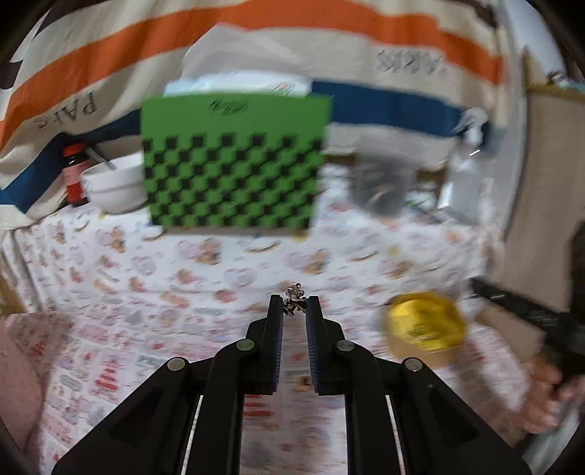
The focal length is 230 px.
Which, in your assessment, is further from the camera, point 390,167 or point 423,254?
point 423,254

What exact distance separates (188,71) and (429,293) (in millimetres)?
435

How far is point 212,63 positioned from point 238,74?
1.80 inches

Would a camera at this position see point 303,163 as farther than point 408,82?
No

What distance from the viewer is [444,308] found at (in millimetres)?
278

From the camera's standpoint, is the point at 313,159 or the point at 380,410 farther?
the point at 313,159

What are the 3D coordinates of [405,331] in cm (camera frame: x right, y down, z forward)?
(15.2, 11.7, 25.5)

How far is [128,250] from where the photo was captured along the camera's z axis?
23.3cm

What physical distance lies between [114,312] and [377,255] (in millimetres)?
388

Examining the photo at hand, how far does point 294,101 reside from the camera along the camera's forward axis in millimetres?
161

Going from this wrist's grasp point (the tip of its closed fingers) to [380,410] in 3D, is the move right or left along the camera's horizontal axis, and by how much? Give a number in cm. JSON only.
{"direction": "right", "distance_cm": 2.4}

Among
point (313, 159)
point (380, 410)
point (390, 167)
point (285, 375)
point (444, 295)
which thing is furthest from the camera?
point (444, 295)

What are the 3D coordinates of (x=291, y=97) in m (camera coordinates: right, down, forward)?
(0.001, -0.122, 0.158)

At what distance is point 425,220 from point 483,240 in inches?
5.74

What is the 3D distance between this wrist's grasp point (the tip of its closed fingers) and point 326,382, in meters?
0.069

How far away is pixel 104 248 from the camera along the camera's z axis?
0.227m

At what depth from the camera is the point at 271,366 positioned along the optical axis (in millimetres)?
70

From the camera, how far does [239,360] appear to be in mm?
67

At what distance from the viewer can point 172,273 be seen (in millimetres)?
256

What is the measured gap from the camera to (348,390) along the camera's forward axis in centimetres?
6.1

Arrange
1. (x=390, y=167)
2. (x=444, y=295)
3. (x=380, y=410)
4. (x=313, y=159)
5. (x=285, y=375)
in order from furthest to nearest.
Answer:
(x=444, y=295), (x=390, y=167), (x=285, y=375), (x=313, y=159), (x=380, y=410)

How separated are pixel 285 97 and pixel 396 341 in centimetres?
28.9

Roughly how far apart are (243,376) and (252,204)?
16.5cm

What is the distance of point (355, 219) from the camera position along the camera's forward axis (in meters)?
0.261

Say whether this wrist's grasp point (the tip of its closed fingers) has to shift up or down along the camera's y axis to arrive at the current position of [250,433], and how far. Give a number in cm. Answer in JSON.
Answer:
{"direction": "down", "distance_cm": 14.2}

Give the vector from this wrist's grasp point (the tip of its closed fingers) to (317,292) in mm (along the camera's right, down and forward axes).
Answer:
(37, 31, 170)

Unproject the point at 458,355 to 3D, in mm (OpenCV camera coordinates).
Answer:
(248, 165, 233)
